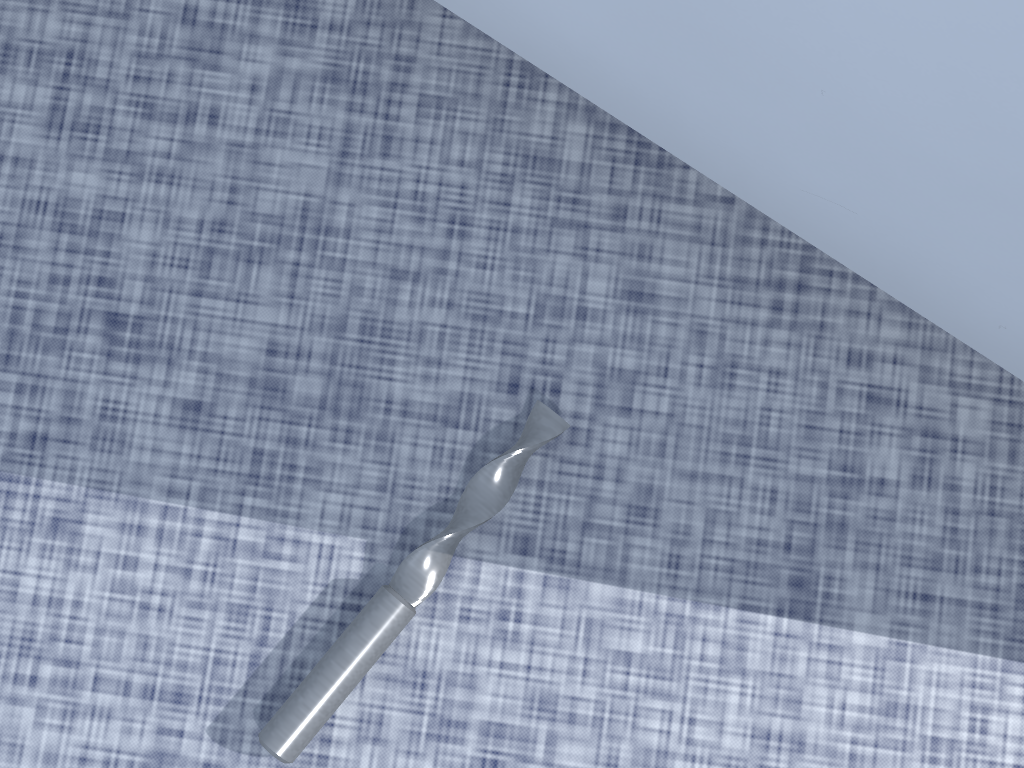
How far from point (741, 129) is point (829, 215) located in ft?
0.090

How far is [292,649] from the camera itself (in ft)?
0.962

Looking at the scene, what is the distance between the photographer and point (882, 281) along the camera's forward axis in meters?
0.301

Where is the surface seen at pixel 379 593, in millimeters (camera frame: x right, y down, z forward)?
(-27, 43, 288)

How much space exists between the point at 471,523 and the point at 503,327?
0.044 m

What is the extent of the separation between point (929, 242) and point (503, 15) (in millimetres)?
100

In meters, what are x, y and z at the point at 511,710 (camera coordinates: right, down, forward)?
(0.000, 0.067, 0.292)

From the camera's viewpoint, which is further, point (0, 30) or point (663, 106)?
point (0, 30)

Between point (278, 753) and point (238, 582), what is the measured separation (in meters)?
0.037

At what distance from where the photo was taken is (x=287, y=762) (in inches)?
11.16

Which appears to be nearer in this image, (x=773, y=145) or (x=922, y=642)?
(x=773, y=145)

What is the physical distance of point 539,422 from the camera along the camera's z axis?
0.295 m

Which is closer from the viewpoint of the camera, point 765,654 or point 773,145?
point 773,145

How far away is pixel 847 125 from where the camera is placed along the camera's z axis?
24.6cm

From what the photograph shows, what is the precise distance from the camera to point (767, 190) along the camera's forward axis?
0.968ft

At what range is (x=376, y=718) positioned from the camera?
0.291 m

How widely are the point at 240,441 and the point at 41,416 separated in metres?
0.043

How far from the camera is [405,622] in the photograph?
11.34 inches

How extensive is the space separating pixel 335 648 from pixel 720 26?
142mm

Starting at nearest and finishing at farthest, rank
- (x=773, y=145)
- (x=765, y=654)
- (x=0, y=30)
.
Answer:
(x=773, y=145)
(x=765, y=654)
(x=0, y=30)

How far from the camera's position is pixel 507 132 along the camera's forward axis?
1.020ft

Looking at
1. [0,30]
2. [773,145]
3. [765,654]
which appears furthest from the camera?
[0,30]

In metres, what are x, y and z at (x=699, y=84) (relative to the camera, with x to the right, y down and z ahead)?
(0.036, -0.057, 0.268)
